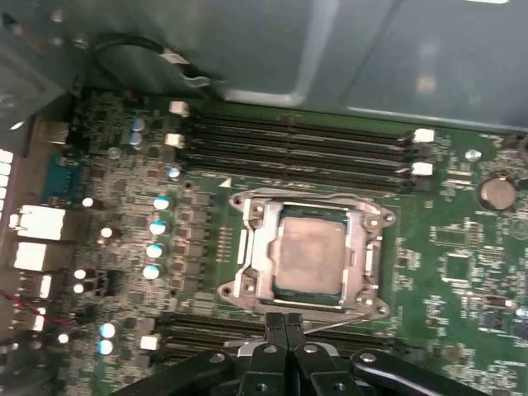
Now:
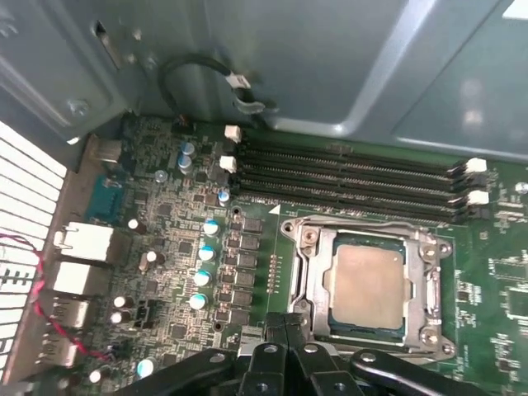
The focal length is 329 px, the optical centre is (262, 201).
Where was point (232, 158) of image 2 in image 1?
[177, 136]
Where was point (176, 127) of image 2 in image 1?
[126, 102]
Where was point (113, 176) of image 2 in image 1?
[68, 155]
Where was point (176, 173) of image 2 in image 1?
[129, 149]
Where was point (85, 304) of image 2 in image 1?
[48, 277]
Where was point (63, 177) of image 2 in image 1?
[9, 163]
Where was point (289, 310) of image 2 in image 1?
[237, 278]
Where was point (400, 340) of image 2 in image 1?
[337, 303]
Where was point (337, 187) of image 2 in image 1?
[286, 159]
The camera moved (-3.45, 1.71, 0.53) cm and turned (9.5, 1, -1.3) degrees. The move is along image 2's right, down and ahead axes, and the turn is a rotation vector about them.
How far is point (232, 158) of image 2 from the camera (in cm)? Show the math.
Match in image 1: (177, 136)
Lens distortion: small
With the camera's turn undone = (177, 136) rotated by (-9.5, -1, 1.3) degrees = (173, 189)
Parallax in x = 173 - 232 = -59 px
Pixels from centre = 173 - 262 = -89 px
Depth = (focal length * move right - pixels from centre * move ahead) / parallax = (329 * (-3.45) - (-89) * 0.53) / (-59) = (-1135.05 - (-47.17)) / (-59) = -1087.88 / (-59) = 18.4 cm
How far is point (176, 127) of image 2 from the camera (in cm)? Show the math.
Match in image 1: (126, 102)
Lens distortion: small
With the camera's turn undone = (126, 102) rotated by (-9.5, -1, 1.3) degrees = (126, 156)
Parallax in x = 126 - 176 = -50 px
Pixels from centre = 126 - 262 = -136 px
Depth = (focal length * move right - pixels from centre * move ahead) / parallax = (329 * (-3.45) - (-136) * 0.53) / (-50) = (-1135.05 - (-72.08)) / (-50) = -1062.97 / (-50) = 21.3 cm
